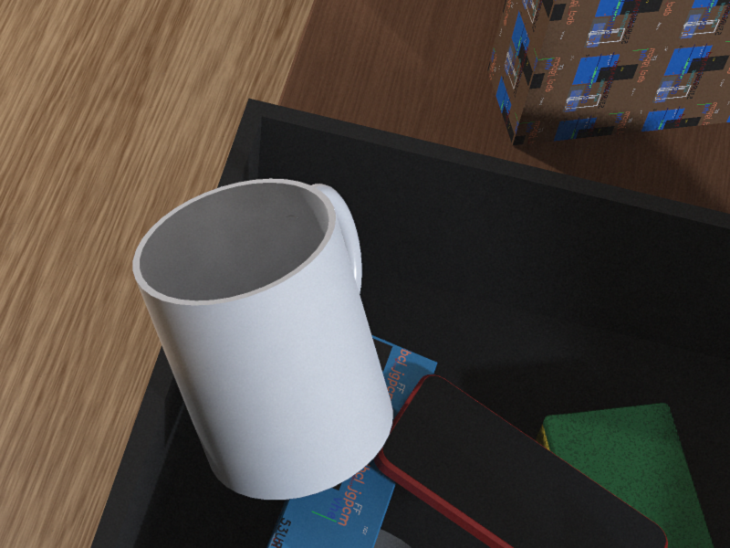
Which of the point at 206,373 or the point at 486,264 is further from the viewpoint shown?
the point at 486,264

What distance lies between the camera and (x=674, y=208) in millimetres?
762

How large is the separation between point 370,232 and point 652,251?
0.156 metres

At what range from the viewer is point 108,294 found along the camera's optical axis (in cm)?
164.5

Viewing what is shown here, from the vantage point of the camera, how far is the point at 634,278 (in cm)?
81.0

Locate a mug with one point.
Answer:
[271,346]

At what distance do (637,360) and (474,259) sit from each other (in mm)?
112

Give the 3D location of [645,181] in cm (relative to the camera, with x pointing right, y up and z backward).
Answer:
(17.4, 5.7, -92.4)

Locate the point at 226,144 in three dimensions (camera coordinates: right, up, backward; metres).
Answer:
(-0.165, 0.154, -1.775)

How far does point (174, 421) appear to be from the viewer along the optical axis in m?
0.720

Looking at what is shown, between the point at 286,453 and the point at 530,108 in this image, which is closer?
the point at 286,453

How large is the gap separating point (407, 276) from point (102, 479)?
75.8 cm

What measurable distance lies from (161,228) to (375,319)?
0.214 m

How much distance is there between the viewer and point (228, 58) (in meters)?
1.849

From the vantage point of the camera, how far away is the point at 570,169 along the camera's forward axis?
3.028 ft

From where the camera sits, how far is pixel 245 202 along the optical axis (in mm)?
674

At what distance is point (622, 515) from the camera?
28.33 inches

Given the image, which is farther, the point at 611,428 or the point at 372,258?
the point at 372,258
